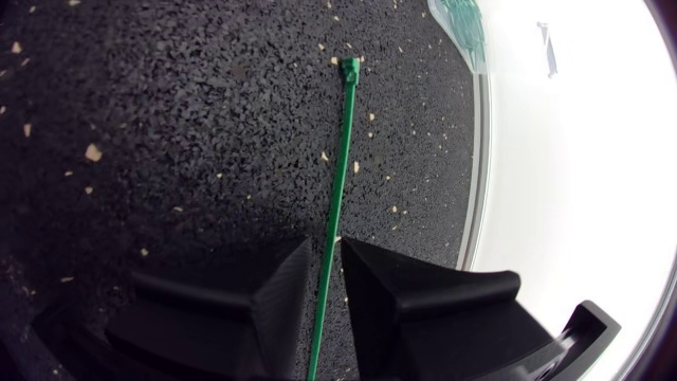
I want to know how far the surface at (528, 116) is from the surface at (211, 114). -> About 58.8 cm, straight-line.
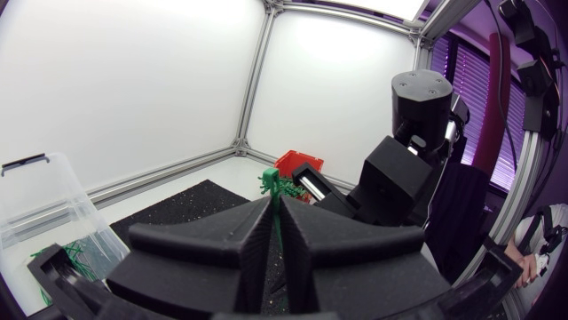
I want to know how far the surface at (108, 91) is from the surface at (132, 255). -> About 48.9 cm, straight-line.
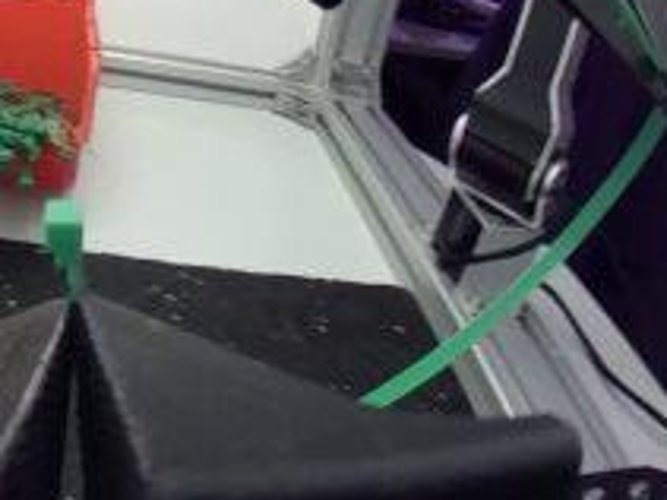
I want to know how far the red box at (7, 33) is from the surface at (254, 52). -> About 31.4 cm, straight-line.
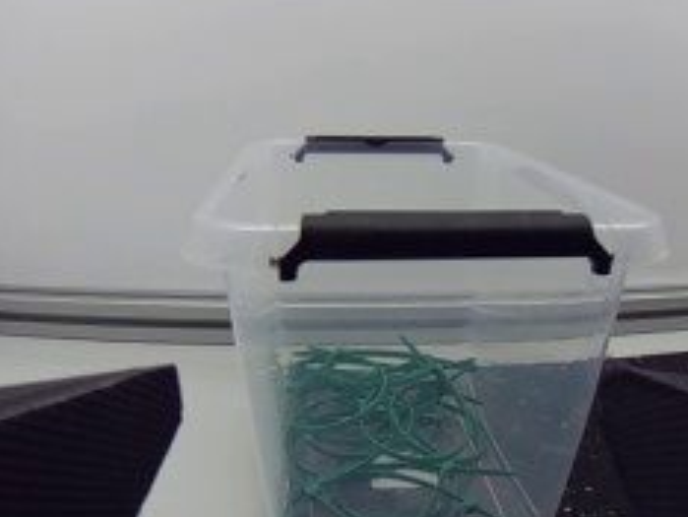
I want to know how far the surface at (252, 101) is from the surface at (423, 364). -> About 39.9 cm, straight-line.
